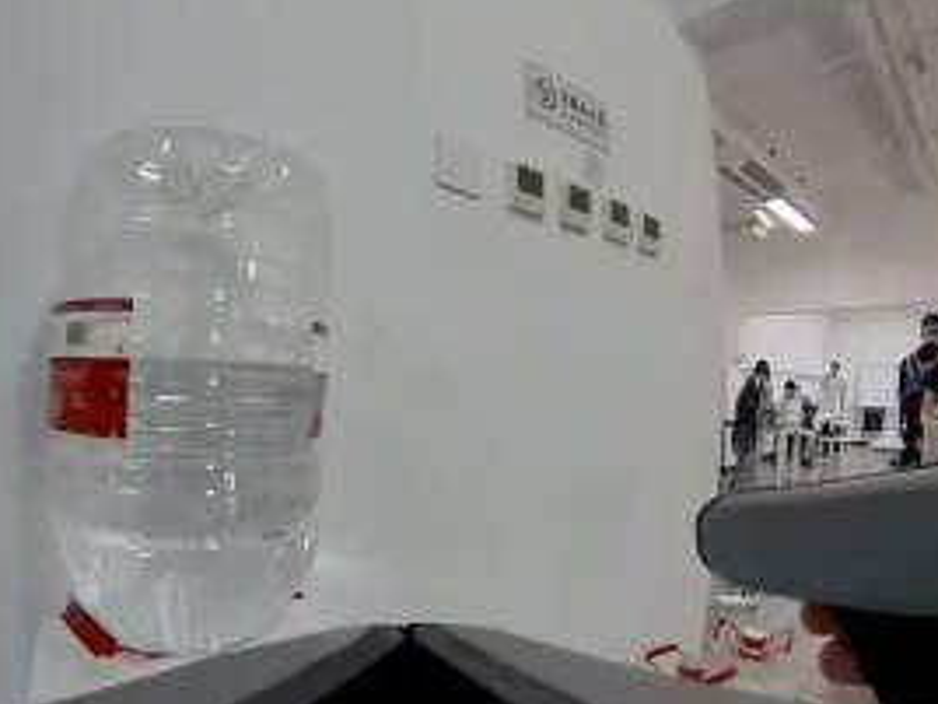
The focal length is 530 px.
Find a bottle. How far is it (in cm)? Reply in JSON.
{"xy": [190, 387], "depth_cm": 37.2}
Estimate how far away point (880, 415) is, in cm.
503.7
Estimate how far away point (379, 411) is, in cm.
74.8
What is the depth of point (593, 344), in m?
1.025
